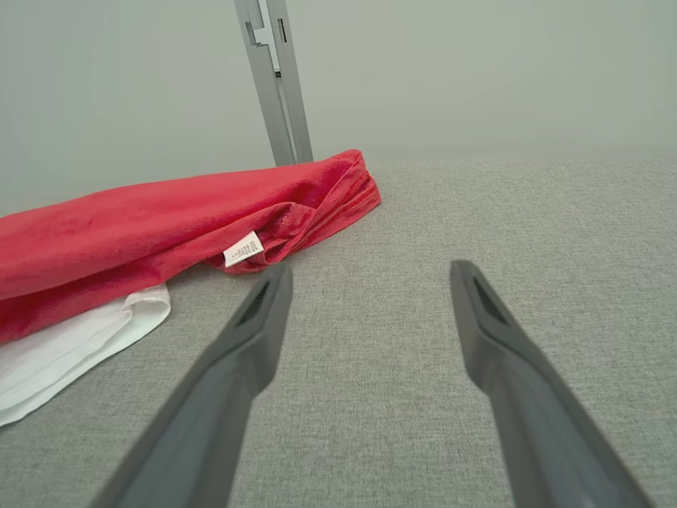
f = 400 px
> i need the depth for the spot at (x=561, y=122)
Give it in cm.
67.1 centimetres.
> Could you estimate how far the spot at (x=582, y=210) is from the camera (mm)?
306 millimetres.
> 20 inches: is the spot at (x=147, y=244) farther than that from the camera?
No.
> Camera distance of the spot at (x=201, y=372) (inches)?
3.0 inches.
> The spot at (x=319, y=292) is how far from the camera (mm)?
264 millimetres.
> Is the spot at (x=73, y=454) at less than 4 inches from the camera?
No.
